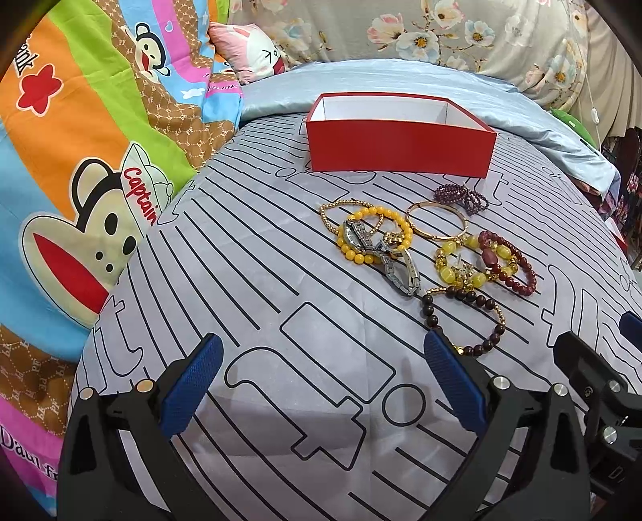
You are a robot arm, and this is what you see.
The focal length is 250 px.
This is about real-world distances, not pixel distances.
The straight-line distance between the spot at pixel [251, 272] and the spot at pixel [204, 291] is 0.04 m.
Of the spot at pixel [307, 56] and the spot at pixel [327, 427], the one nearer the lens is the spot at pixel [327, 427].
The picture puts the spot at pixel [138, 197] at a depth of 0.24 m.
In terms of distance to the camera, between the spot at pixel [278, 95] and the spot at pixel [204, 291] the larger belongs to the spot at pixel [278, 95].
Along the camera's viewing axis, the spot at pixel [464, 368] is 0.07 m out.
